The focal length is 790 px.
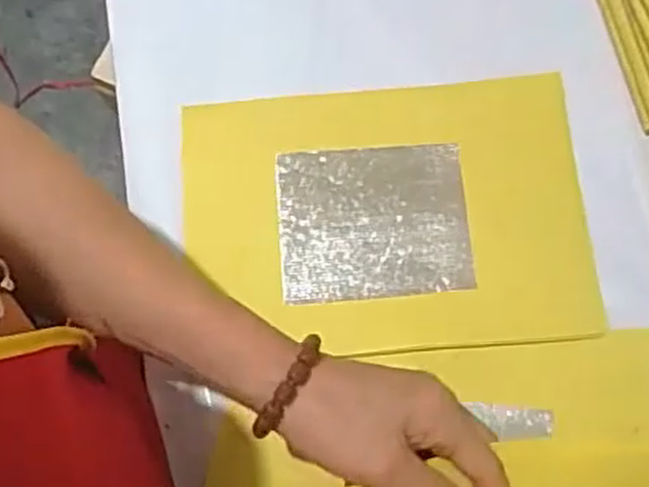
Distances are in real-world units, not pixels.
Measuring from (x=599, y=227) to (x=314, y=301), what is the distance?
174 millimetres

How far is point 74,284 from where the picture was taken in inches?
12.96

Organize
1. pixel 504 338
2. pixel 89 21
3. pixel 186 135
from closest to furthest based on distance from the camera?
1. pixel 504 338
2. pixel 186 135
3. pixel 89 21

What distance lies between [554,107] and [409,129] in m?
0.086

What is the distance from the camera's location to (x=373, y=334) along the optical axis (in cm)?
42.7

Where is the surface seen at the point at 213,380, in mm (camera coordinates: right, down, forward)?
(-48, 59, 338)

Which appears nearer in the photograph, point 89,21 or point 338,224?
point 338,224

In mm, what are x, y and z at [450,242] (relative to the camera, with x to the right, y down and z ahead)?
(71, 0, 446)

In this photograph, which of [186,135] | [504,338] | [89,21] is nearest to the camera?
[504,338]

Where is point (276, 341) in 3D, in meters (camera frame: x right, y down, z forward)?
(-0.021, 0.043, 0.347)

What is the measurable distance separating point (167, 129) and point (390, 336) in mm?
237

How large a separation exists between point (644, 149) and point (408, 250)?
0.156 m

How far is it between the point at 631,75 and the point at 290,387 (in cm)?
29.1

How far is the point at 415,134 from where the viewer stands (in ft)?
1.530

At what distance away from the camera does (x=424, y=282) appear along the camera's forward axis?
1.443ft

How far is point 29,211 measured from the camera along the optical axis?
1.054 feet

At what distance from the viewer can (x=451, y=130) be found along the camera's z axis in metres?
0.465

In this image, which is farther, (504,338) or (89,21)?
(89,21)

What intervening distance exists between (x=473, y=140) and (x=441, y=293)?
0.312 ft

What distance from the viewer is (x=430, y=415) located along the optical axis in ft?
1.125

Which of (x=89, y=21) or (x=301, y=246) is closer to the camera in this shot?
(x=301, y=246)

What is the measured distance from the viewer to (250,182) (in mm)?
461

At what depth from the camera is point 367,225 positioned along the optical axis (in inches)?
17.77
